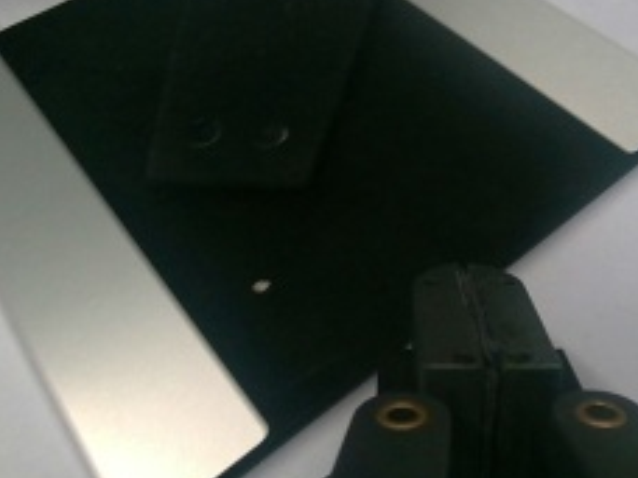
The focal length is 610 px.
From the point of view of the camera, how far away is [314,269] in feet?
0.44

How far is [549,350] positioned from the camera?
2.92 inches

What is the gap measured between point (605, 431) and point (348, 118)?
11.1 cm

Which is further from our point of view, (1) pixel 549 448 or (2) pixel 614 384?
(2) pixel 614 384

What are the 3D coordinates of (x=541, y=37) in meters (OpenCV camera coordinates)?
(0.064, -0.058, 0.169)

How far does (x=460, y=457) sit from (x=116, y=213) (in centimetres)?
10.8

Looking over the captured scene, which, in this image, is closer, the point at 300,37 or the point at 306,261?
the point at 306,261

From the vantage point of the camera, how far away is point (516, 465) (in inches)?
2.85

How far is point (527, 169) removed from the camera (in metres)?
0.14

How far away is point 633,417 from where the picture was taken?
0.208 feet

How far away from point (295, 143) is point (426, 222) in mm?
37

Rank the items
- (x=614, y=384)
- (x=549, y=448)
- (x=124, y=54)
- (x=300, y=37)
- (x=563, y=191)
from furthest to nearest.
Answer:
(x=124, y=54)
(x=300, y=37)
(x=563, y=191)
(x=614, y=384)
(x=549, y=448)

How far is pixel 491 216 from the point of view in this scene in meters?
0.13

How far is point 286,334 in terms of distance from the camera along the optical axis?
127 millimetres

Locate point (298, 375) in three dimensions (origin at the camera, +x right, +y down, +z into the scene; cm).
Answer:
(-0.4, 2.7, 12.2)

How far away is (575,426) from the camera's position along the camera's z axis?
0.206 feet

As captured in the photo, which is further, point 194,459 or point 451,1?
point 451,1

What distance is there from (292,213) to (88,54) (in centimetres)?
9.0

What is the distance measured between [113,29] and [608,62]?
14.5cm

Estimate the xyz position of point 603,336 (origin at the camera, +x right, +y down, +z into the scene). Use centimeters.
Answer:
(5.8, 2.0, 11.7)

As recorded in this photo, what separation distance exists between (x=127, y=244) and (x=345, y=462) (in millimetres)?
104

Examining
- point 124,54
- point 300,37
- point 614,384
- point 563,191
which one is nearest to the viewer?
point 614,384

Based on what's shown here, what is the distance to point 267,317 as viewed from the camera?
130 mm
